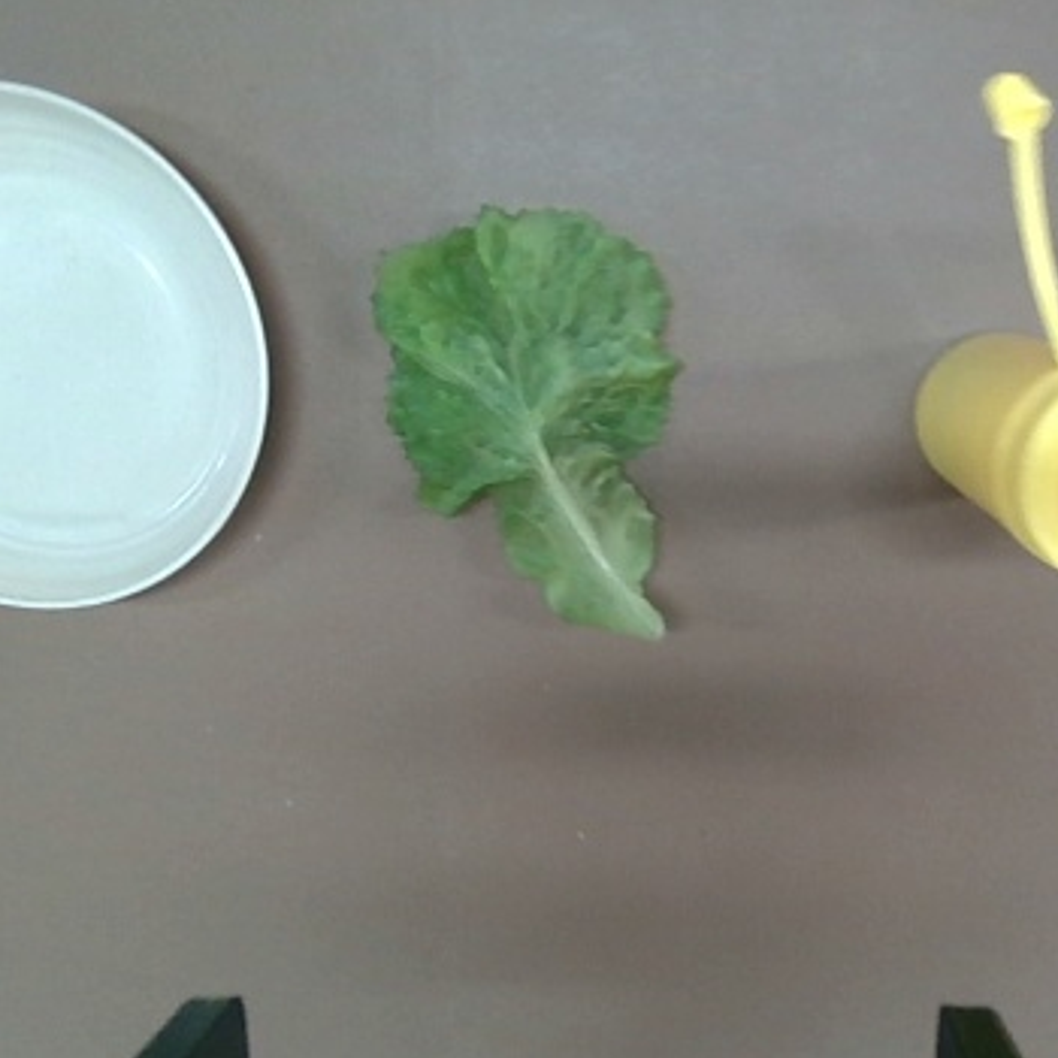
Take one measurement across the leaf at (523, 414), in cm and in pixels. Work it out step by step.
Actual span ≈ 13.8 cm
Opposite edges: (518, 568), (531, 211)
Span in the image = √((531 - 518)² + (568 - 211)²) = 357 px
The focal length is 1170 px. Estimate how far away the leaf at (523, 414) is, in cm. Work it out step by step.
Distance from the camera = focal length × actual span / span in the image = 1170 × 13.8 / 357 = 45.2 cm
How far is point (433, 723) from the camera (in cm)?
51.2
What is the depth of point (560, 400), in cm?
45.2
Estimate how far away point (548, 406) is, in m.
0.453
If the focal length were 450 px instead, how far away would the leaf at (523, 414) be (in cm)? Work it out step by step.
Distance from the camera = focal length × actual span / span in the image = 450 × 13.8 / 357 = 17.4 cm
